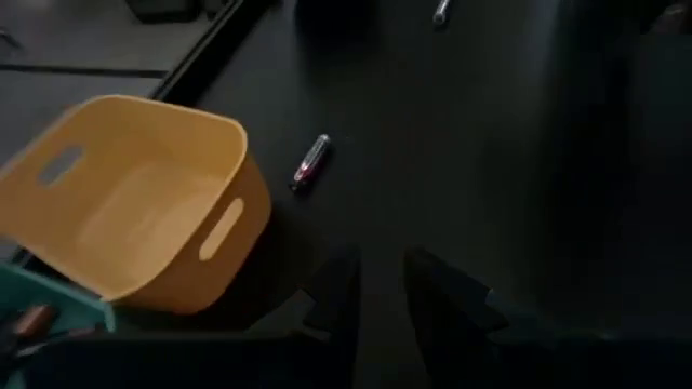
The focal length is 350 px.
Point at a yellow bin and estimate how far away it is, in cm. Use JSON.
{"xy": [135, 204], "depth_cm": 25.2}
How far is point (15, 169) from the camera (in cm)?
21.1
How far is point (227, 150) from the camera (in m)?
0.21
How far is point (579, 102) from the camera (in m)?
0.22
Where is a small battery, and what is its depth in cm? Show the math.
Pixel: (314, 160)
Edges: (294, 191), (328, 136)
Size in pixels = √((328 − 294)² + (191 − 136)²) = 65 px
True size ≈ 4.5 cm
Depth = focal length × true size / size in pixels = 350 × 4.5 / 65 = 24.2 cm
